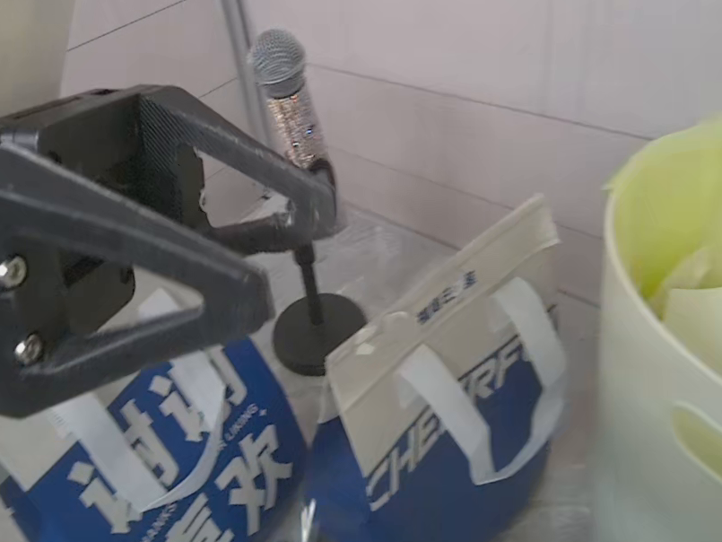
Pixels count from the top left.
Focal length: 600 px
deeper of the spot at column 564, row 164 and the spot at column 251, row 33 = the spot at column 251, row 33
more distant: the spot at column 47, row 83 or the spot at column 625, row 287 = the spot at column 625, row 287
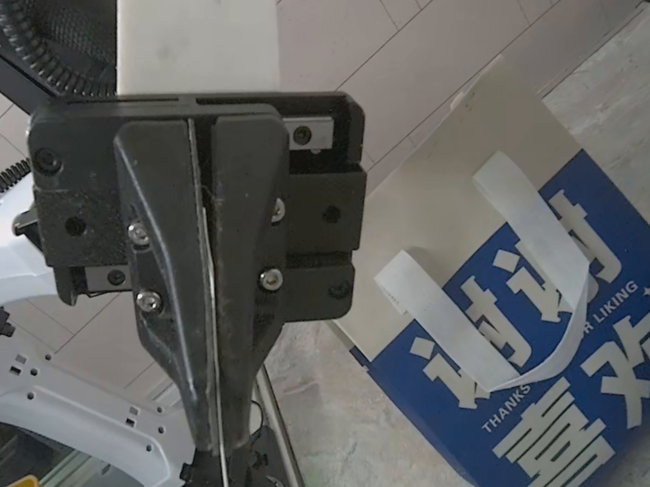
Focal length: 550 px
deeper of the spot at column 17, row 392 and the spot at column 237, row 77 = the spot at column 17, row 392
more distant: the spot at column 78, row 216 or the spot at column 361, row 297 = the spot at column 361, row 297
